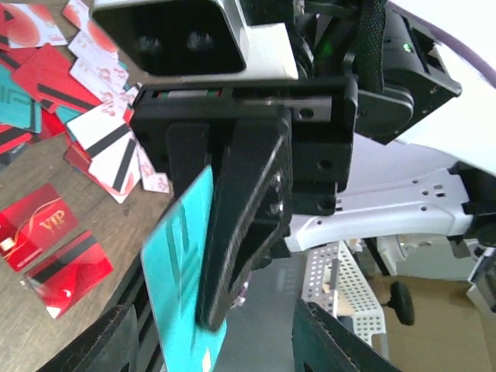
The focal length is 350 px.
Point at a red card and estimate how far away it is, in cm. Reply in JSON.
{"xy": [29, 226], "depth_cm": 34.0}
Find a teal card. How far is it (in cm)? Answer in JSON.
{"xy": [172, 251], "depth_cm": 10.2}
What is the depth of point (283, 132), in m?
0.13
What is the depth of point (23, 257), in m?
0.33
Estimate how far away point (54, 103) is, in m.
0.40
